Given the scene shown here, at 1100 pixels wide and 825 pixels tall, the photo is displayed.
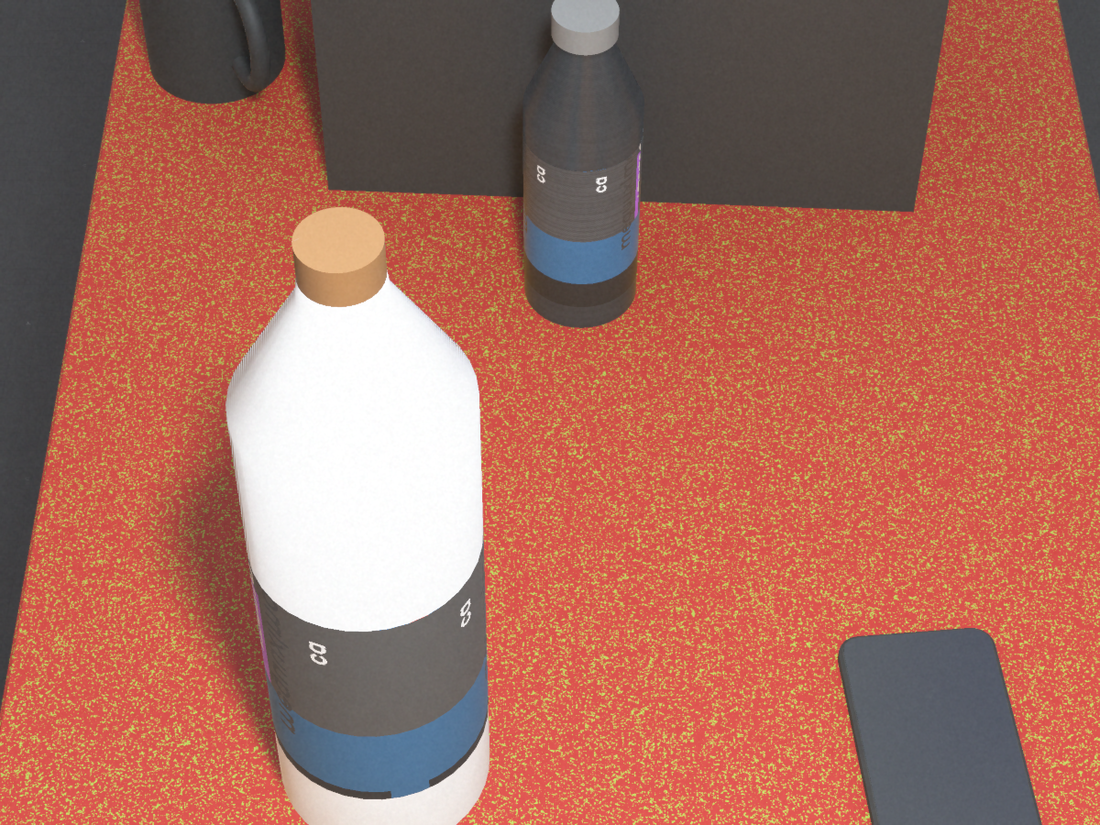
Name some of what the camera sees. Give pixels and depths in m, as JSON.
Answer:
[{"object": "bottle", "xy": [582, 170], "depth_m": 1.089}]

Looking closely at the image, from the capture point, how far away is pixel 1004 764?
3.279 feet

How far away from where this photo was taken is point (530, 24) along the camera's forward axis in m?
1.14

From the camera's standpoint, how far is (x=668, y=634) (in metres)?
1.05

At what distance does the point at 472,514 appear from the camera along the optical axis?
85.7cm

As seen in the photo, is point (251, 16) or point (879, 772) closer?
point (879, 772)

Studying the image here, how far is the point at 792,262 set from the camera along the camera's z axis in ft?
3.93

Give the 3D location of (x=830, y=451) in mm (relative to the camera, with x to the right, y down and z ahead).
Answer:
(131, 18, 1120)

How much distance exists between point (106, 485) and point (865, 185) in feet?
1.33

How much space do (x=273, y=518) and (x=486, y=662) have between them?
0.503 ft

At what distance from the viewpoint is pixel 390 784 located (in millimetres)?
943

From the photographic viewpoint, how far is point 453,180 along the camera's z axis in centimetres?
122.2

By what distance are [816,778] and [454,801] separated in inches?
6.04

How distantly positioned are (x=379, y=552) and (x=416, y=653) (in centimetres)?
6.7

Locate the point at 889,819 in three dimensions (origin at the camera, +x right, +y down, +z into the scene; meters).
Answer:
(0.139, 0.167, 0.982)

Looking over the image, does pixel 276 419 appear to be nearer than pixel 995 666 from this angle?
Yes

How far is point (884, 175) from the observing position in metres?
1.20

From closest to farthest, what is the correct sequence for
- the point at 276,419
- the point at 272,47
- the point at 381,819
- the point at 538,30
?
the point at 276,419 < the point at 381,819 < the point at 538,30 < the point at 272,47
